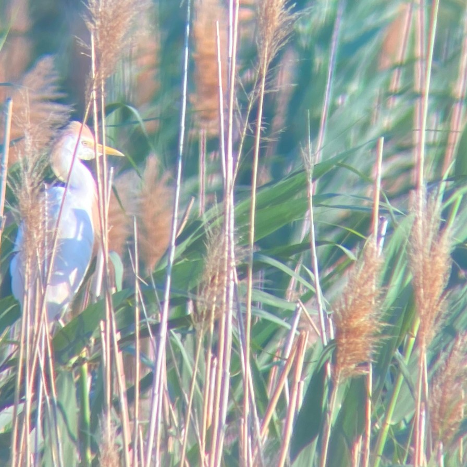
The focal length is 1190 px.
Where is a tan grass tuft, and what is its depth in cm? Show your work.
Pixel: (36, 149)
Endpoints: (28, 265), (41, 59)
Apparent size = √((41 − 28)² + (265 − 59)²) = 206 px
True size ≈ 32.9 cm
Depth = focal length × true size ÷ apparent size = 1190 × 32.9 ÷ 206 = 190.1 cm
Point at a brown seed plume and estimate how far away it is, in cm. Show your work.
Pixel: (429, 266)
Endpoints: (429, 199), (429, 343)
Apparent size = 343 − 199 = 144 px
True size ≈ 20.7 cm
Depth = focal length × true size ÷ apparent size = 1190 × 20.7 ÷ 144 = 171.1 cm
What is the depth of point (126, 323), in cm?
230.7
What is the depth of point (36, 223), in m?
1.81
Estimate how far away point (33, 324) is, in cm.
197.4
